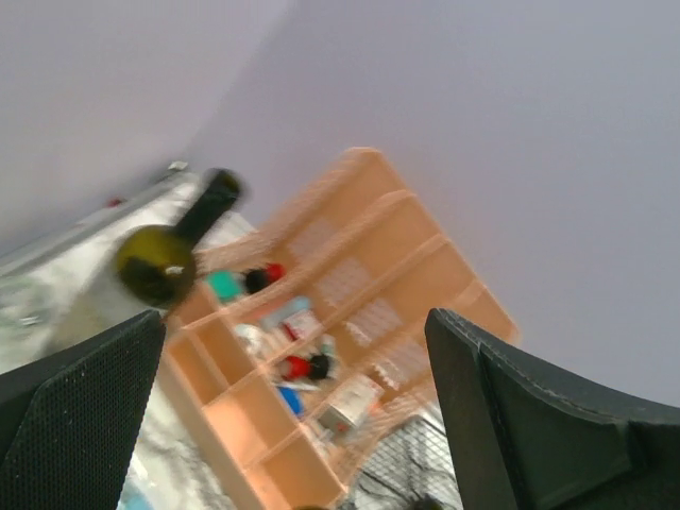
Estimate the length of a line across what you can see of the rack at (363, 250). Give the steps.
True size: about 41.2 cm
Opposite edges: (193, 436), (447, 239)
Size in pixels = sqrt((447 - 193)^2 + (436 - 239)^2) = 321 px
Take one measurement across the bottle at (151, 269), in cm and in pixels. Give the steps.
True size: about 6.8 cm
Opposite edges: (119, 241), (185, 298)
Size in pixels = sqrt((185 - 119)^2 + (298 - 241)^2) = 87 px
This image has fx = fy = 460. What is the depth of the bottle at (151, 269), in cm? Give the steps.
Depth = focal length * true size / size in pixels = 460 * 6.8 / 87 = 36.0 cm
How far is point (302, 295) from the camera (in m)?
0.77
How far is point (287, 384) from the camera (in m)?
0.63
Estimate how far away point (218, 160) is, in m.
0.80
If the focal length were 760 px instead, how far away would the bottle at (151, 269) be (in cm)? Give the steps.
Depth = focal length * true size / size in pixels = 760 * 6.8 / 87 = 59.4 cm
